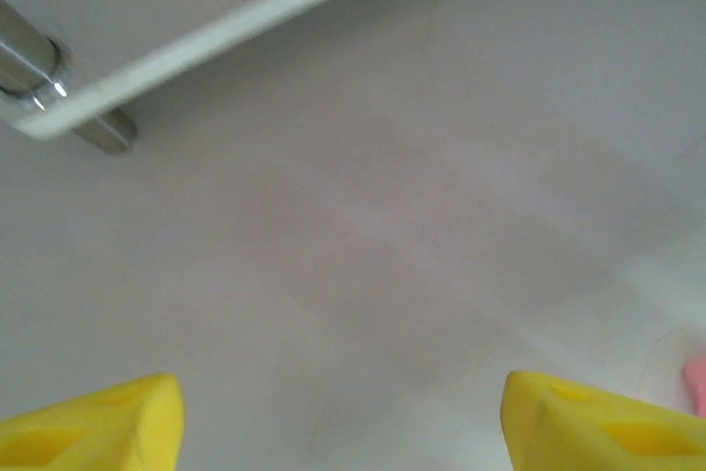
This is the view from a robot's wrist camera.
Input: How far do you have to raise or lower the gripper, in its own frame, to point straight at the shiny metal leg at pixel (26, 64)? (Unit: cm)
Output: 5.4 cm up
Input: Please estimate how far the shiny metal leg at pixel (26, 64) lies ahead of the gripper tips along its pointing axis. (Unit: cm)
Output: about 10.3 cm
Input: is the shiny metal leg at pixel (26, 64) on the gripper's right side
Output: no
